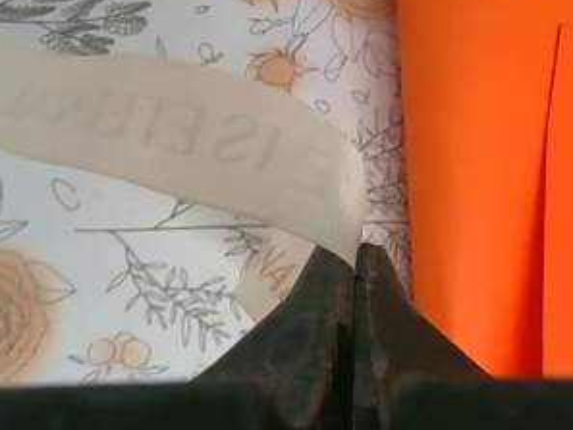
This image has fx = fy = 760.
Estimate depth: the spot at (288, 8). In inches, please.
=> I'd say 10.0 inches.
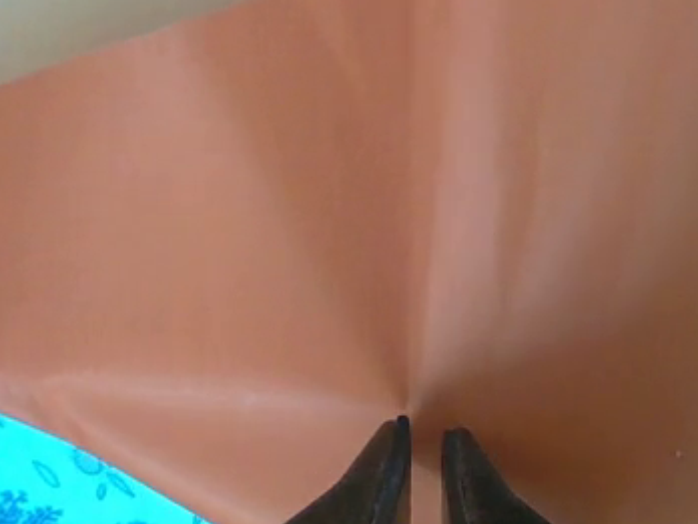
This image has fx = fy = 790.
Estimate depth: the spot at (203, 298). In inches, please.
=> I'd say 6.1 inches.
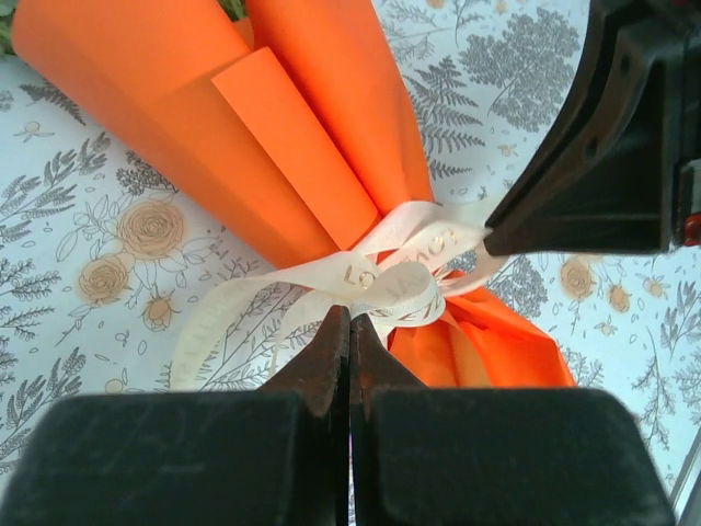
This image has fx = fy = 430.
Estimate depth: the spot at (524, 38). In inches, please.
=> I'd say 15.7 inches.
